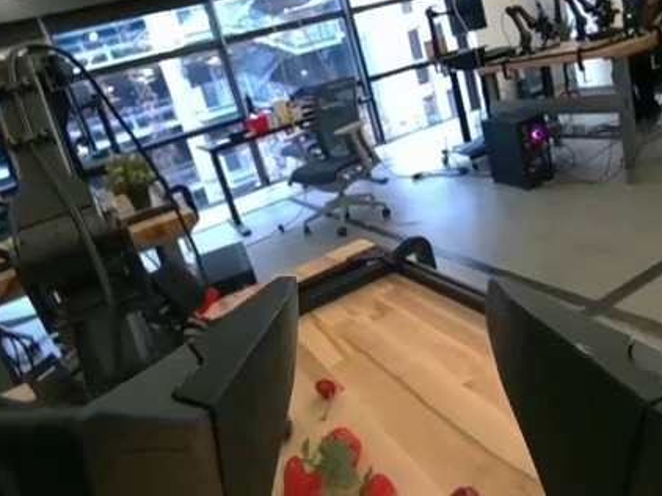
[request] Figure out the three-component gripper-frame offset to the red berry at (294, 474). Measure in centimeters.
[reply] left 6.1 / down 28.4 / forward 20.8
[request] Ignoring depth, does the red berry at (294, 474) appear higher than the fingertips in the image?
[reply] no
